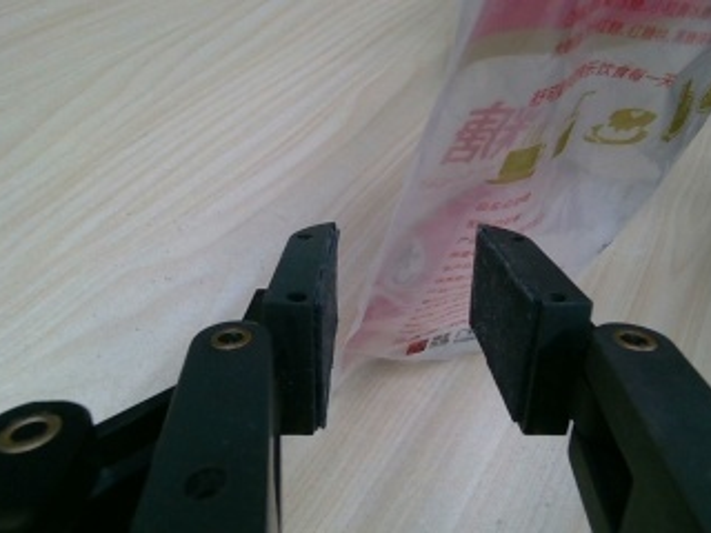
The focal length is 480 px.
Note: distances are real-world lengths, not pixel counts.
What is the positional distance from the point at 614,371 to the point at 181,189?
19.9cm

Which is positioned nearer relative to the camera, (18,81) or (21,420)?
(21,420)

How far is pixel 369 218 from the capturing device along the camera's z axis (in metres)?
0.233

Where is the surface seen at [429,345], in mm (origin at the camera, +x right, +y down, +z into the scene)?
(29, 30, 183)

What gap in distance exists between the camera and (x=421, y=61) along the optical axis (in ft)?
1.021

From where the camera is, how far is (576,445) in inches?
3.07

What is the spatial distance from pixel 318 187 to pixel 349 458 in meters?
0.127

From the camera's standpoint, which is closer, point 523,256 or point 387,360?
point 523,256

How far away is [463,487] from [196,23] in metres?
0.285

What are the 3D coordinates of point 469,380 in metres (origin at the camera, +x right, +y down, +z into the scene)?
(0.047, 0.047, 0.197)

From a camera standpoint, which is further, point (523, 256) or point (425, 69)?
point (425, 69)

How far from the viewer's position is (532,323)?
79 millimetres

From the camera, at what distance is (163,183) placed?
22.1 centimetres

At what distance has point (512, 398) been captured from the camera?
0.290 ft

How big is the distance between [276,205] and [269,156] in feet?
0.102

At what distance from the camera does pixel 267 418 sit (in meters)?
0.060

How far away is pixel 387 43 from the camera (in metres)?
0.315

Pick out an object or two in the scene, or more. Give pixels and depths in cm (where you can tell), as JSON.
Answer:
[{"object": "table", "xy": [72, 167], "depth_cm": 21.6}, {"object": "clear pink-and-white pouch", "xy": [574, 145]}]
